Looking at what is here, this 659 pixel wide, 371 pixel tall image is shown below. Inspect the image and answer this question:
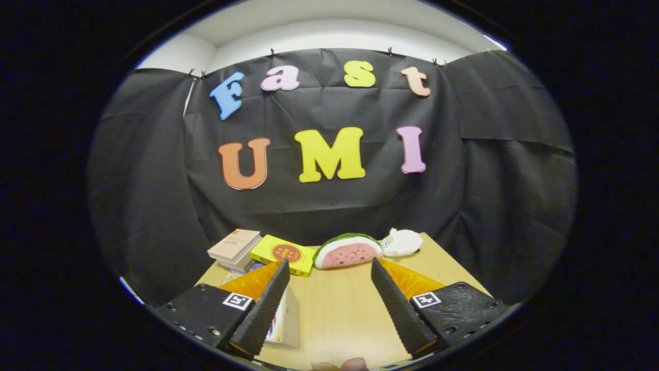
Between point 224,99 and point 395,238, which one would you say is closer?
point 395,238

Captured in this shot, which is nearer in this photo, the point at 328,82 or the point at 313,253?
the point at 313,253

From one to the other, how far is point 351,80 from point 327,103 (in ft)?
0.844

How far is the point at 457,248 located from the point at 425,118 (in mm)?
1056

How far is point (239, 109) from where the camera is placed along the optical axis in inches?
32.51

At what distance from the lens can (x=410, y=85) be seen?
0.809m

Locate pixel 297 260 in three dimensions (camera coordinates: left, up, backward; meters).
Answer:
(0.154, -0.342, -0.620)

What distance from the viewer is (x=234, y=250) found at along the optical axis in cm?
58.8

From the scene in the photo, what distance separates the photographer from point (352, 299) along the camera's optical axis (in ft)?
1.434

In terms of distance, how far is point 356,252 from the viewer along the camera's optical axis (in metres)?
0.619

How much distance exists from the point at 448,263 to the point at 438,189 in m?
0.565

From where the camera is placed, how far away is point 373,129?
864 millimetres

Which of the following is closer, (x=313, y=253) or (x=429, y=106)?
(x=313, y=253)

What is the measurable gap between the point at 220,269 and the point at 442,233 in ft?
4.590

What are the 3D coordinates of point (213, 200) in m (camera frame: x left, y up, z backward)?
(0.794, -0.086, -0.877)

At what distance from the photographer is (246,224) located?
3.007ft

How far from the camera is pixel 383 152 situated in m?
0.884

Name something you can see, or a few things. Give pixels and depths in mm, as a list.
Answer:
- white plush (402,242): 633 mm
- wooden table (339,309): 392 mm
- watermelon-slice plush (348,251): 615 mm
- yellow box (283,253): 640 mm
